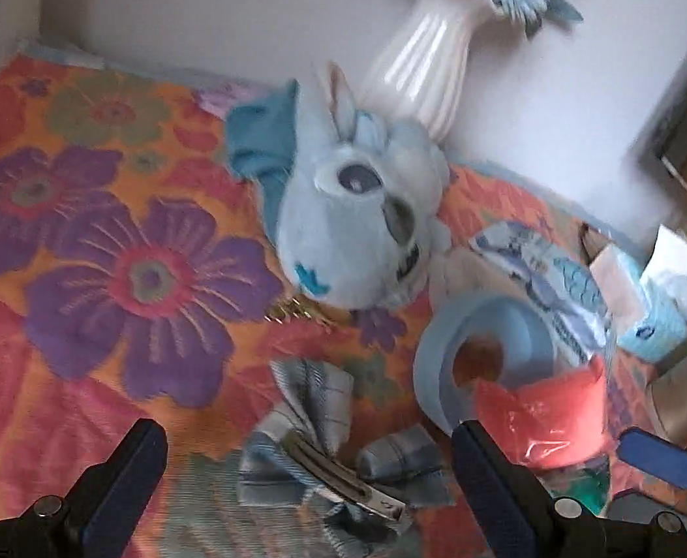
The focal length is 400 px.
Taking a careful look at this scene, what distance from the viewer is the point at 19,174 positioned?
0.525 ft

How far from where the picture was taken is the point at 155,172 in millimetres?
202

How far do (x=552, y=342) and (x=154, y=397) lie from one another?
16.5 centimetres

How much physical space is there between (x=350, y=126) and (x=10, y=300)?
16.5 cm

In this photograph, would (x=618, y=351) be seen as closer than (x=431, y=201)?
No

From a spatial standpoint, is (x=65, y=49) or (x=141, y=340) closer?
(x=141, y=340)

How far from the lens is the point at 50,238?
14.4 cm

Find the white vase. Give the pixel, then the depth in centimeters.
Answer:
[424, 55], 25.6 centimeters

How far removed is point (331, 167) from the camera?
0.516 ft

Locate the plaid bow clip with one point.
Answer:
(329,466)

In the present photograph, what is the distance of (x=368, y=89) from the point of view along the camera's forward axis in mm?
266

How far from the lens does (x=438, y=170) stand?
21.2 centimetres

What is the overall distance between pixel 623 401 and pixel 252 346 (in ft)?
0.918

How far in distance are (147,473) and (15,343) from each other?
0.257 ft

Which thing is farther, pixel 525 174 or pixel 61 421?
pixel 525 174

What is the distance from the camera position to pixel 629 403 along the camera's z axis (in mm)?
249

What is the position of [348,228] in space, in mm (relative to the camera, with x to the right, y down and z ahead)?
(2, -19, 150)

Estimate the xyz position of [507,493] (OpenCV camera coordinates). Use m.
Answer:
(0.037, 0.045, 0.073)

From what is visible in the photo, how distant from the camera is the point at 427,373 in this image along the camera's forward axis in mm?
151
